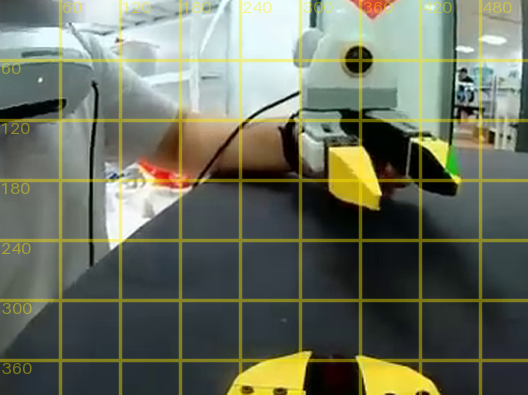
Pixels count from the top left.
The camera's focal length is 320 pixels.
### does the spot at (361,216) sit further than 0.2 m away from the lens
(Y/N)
Y

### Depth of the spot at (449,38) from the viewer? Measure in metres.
1.346 m

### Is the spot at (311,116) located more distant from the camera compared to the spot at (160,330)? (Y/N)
Y

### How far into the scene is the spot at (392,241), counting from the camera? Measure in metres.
0.216 m

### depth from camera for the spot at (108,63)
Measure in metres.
0.382 m

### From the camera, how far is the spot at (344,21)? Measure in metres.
1.553 m

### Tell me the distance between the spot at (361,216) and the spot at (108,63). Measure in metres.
0.383 m

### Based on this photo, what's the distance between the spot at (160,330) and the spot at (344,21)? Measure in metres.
1.811 m

